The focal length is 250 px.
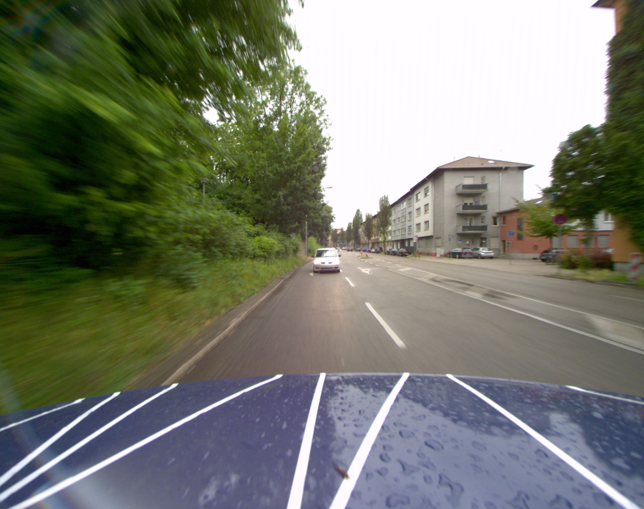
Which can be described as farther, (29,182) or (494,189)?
(494,189)

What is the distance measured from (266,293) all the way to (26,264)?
19.6 feet

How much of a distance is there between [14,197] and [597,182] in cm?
1774

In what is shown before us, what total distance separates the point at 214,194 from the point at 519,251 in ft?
129

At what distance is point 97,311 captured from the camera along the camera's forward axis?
12.1 feet

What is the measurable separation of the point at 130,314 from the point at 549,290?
1303cm

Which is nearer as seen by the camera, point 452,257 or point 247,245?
point 247,245

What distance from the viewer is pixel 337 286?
1119cm

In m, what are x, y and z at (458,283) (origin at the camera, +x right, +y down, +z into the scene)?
(6.07, 1.30, 10.98)

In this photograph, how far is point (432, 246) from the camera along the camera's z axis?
41.4 meters

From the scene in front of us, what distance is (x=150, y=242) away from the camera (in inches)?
180

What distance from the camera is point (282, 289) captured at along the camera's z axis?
33.3 feet

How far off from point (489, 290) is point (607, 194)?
26.0 feet

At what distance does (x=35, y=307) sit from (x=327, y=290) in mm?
7340

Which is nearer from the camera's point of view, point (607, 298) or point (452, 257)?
point (607, 298)

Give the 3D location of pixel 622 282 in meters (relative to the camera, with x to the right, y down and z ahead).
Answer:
(12.84, 1.20, 10.46)

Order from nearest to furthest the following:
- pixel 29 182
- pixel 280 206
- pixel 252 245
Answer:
pixel 29 182
pixel 252 245
pixel 280 206

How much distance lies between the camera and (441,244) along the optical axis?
125 feet

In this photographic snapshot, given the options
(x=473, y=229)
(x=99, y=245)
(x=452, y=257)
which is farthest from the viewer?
(x=473, y=229)

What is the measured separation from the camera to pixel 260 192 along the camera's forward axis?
19.8m

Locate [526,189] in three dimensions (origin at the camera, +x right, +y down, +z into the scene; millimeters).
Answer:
(29591, -9470, 35393)

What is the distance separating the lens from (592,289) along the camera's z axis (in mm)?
10119

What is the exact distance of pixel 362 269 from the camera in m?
18.9
